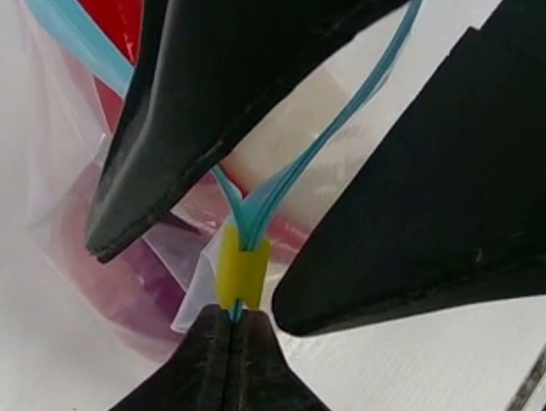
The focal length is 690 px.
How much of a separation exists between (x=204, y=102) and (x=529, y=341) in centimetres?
32.4

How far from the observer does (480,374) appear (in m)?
0.337

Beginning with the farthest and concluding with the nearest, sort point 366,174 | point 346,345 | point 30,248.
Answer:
point 346,345, point 30,248, point 366,174

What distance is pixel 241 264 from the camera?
0.130m

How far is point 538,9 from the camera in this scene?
98 mm

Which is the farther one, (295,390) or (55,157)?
(55,157)

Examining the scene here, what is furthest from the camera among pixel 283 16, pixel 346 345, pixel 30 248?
pixel 346 345

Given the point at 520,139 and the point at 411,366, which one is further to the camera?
the point at 411,366

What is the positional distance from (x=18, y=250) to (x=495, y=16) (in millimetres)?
217

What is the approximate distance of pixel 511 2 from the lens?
10.5 centimetres

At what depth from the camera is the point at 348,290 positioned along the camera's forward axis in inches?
4.18

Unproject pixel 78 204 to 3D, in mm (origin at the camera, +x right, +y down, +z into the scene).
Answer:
(-80, 0, 281)

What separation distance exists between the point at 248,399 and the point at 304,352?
0.716 feet

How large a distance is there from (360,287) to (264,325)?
0.031 metres

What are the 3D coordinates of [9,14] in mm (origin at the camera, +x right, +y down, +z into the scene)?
(-108, -78, 285)

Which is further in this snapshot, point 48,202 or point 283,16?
point 48,202

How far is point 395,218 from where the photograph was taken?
103 mm

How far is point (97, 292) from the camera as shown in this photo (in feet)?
0.902

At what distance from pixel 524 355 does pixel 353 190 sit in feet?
0.884

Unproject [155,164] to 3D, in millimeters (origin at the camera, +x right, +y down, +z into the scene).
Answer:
(-14, -5, 82)

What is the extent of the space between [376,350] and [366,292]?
0.226m

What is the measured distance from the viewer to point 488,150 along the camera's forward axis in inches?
3.59

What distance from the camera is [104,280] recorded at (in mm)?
275
